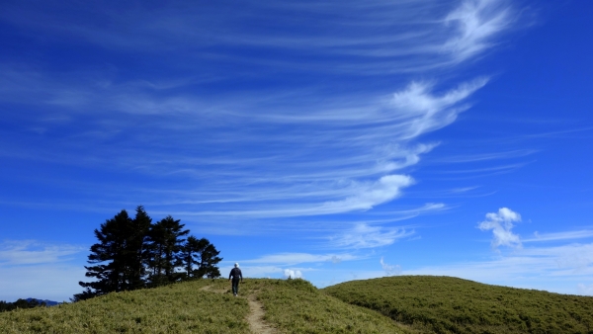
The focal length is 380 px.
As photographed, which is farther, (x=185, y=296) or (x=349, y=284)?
(x=349, y=284)

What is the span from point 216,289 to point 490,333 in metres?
26.7

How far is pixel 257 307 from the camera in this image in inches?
1182

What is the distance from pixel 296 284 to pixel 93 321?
22715 millimetres

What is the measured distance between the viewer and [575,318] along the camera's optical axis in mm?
37438

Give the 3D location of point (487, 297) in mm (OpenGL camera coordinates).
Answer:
(22652, -15511, -44750)

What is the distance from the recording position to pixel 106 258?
4859 cm

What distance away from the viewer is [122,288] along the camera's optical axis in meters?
49.3

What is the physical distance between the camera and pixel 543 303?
4178 centimetres

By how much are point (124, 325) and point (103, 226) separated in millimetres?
33521

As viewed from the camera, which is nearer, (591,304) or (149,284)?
(591,304)

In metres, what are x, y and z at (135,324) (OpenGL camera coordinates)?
(-9.05, -8.89, -21.30)

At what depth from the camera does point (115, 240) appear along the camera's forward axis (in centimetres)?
4966

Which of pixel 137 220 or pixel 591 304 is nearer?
pixel 591 304

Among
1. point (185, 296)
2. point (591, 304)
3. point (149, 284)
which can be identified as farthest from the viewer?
point (149, 284)

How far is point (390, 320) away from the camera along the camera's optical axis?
3803 centimetres

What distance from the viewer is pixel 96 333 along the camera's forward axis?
19391 mm

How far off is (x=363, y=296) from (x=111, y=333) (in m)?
34.5

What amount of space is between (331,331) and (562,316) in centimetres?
2907

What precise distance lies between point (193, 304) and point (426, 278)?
42063mm

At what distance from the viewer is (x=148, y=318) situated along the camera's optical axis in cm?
2259

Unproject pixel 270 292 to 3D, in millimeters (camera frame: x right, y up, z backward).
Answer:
(-2433, -11705, -35094)

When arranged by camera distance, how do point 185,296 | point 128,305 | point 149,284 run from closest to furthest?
point 128,305
point 185,296
point 149,284
